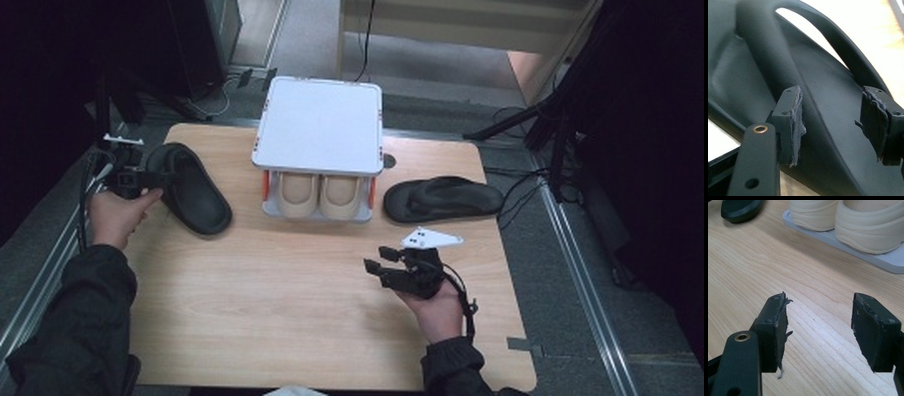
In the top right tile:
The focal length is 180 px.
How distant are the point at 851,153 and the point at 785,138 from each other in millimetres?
107

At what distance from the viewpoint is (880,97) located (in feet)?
0.297

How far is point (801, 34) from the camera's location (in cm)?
19.7

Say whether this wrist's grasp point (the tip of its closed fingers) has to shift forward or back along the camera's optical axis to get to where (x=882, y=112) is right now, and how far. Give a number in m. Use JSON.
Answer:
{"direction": "back", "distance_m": 0.030}

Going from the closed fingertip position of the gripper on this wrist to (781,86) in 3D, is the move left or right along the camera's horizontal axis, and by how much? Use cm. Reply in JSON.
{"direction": "left", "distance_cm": 3.2}

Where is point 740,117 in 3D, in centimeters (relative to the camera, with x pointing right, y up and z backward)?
(-5.1, -1.5, -13.9)

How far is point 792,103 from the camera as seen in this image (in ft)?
0.280

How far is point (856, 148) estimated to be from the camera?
167 millimetres

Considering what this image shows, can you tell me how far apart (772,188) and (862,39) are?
0.220 meters

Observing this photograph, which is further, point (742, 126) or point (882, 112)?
point (742, 126)

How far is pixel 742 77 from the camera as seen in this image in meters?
0.162

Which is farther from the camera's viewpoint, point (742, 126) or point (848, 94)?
point (848, 94)

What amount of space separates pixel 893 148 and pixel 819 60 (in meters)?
0.134

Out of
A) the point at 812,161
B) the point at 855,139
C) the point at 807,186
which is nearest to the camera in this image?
the point at 812,161

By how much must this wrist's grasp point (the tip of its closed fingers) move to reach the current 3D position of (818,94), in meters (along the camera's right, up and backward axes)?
(-0.002, 0.005, -0.068)

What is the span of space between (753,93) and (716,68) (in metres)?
0.037

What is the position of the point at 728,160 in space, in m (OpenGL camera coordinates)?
(-0.030, -0.024, -0.070)

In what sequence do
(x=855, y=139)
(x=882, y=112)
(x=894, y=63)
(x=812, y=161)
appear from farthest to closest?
(x=894, y=63)
(x=855, y=139)
(x=812, y=161)
(x=882, y=112)

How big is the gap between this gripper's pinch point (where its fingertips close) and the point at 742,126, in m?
0.066

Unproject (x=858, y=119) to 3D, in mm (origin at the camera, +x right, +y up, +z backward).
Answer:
(54, -22, -179)

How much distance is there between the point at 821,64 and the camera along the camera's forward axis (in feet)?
0.634

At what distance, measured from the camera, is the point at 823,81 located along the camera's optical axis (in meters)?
0.186

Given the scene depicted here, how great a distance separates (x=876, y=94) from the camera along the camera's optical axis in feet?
0.308

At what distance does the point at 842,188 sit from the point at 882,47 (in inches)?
7.38

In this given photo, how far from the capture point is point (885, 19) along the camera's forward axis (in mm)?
253

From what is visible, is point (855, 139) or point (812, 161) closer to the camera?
point (812, 161)
